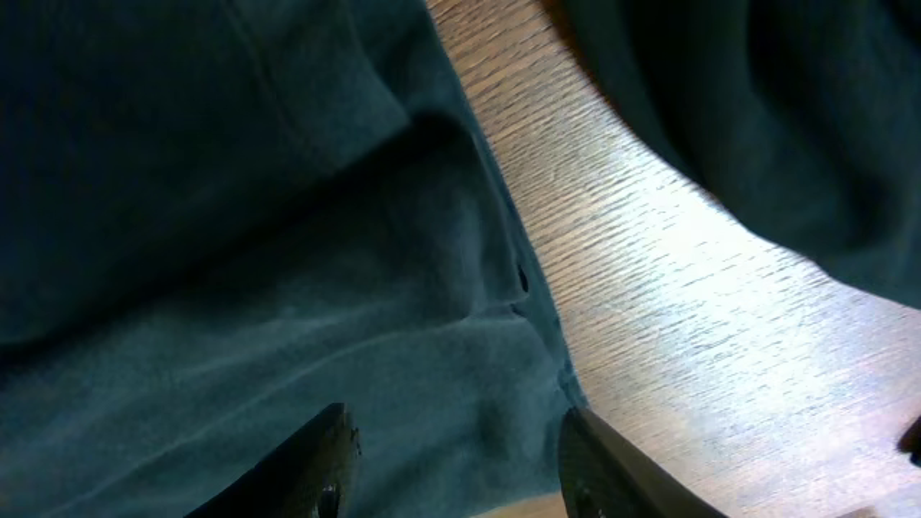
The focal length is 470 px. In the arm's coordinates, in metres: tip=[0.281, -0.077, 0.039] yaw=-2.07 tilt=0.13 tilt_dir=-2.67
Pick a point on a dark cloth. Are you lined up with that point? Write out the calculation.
Dark cloth: pixel (269, 264)
Where the gripper would land: (442, 325)
Gap right in the picture ≈ -0.044 m
Gap up in the picture ≈ 0.017 m
Picture right, in the arm's axes = (cos(yaw), sin(yaw)) = (cos(-2.07), sin(-2.07)) = (-0.479, -0.878)
Picture up, in the arm's axes = (-sin(yaw), cos(yaw)) = (0.878, -0.479)
Move = gap right · picture right + gap up · picture up = -0.044 · (-0.479, -0.878) + 0.017 · (0.878, -0.479) = (0.036, 0.030) m
New position = tip + move = (0.281, -0.077) + (0.036, 0.030) = (0.317, -0.047) m
Distance to move = √(0.036² + 0.030²) = 0.047 m
Lined up (within 0.02 m)? 0.047 ≥ 0.02, so no
